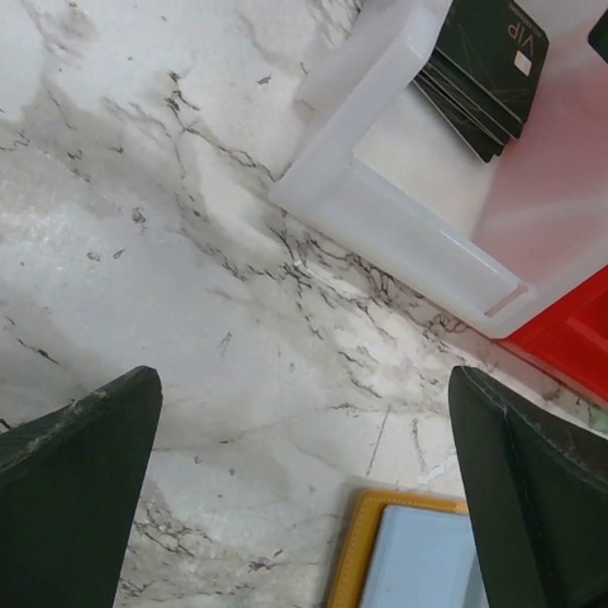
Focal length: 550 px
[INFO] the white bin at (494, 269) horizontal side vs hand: right
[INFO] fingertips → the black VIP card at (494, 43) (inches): 8.0
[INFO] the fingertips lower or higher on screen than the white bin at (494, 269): lower
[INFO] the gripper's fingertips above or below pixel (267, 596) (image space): above
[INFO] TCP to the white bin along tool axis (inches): 2.8
